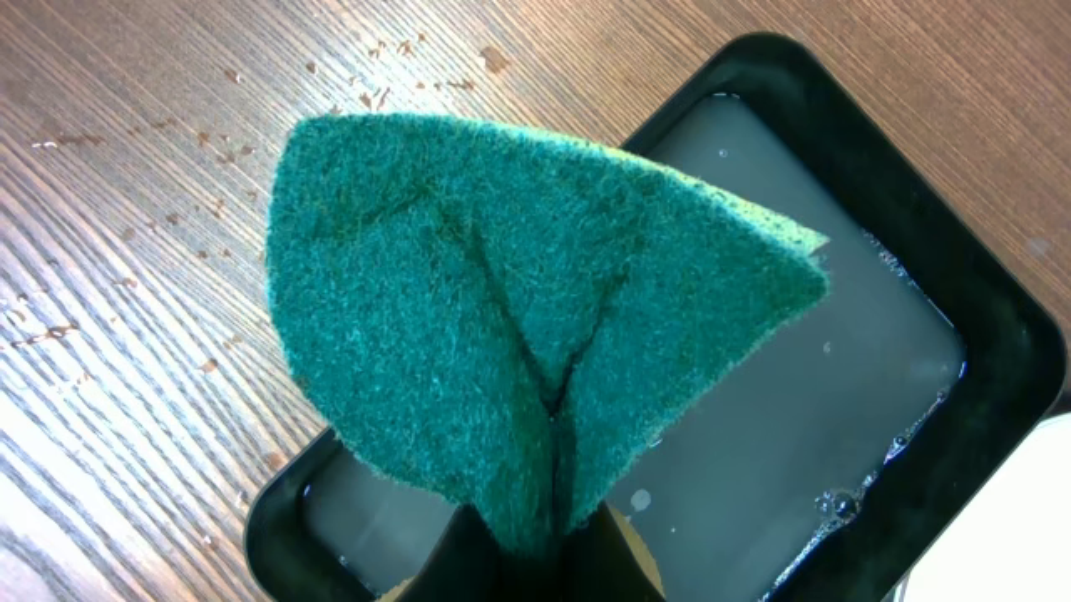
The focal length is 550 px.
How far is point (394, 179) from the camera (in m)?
0.075
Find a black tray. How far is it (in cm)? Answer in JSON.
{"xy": [763, 69], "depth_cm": 21.2}
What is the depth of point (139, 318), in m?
0.213
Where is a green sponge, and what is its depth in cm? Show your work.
Position in the image: (526, 286)
Edge pixels: (438, 492), (589, 142)
Apparent size = √((589 - 438)² + (492 - 142)²) = 381 px
True size ≈ 5.3 cm
Distance from the camera = focal length · true size / apparent size = 550 · 5.3 / 381 = 7.7 cm
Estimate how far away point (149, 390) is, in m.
0.212
